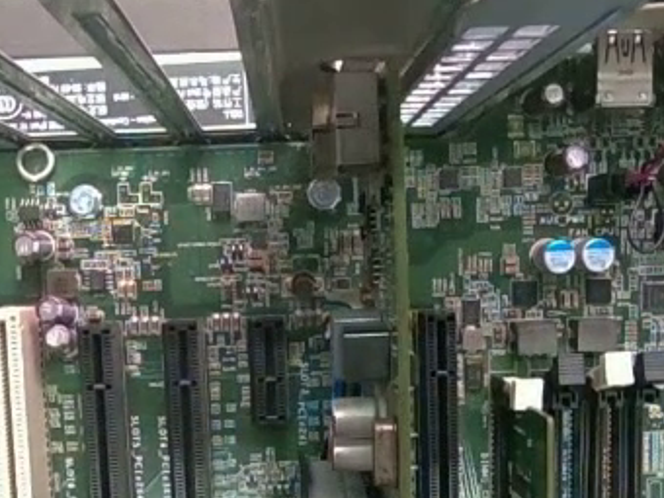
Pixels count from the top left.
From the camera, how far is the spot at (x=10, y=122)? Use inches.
about 6.3 inches
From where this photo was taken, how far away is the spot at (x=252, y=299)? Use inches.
about 7.5 inches
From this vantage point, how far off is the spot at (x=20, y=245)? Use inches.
about 7.0 inches
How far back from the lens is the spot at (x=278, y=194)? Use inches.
about 7.5 inches
